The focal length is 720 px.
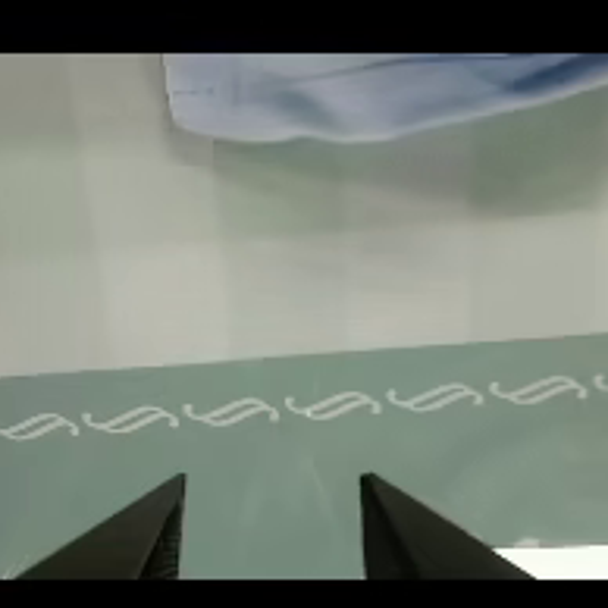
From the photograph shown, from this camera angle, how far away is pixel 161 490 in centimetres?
17.4

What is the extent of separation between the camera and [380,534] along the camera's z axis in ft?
0.56

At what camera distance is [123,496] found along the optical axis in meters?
0.28

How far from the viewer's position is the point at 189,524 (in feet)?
0.92

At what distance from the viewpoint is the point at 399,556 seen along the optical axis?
15.7cm
